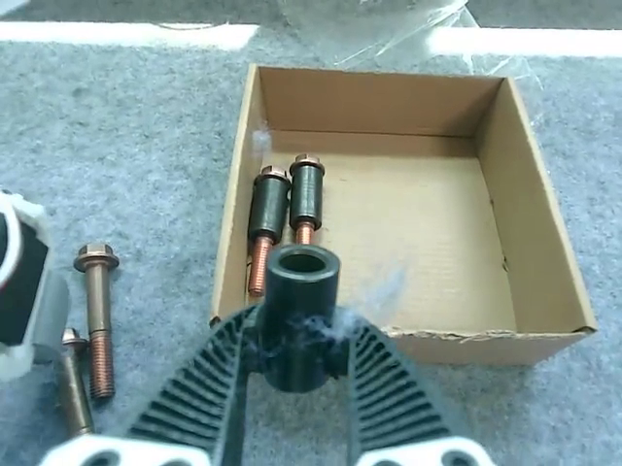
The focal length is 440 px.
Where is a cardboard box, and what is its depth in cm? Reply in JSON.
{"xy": [439, 191], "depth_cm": 26.7}
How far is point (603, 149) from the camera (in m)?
0.299
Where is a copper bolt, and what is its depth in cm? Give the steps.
Location: (254, 285)
Edge pixels: (253, 296), (264, 236)
Size in pixels = sqrt((264 - 253)^2 + (296 - 236)^2) = 61 px
True size: about 3.2 cm
Distance = focal length * true size / size in pixels = 440 * 3.2 / 61 = 23.1 cm
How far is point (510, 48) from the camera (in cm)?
35.3
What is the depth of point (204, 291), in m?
0.226
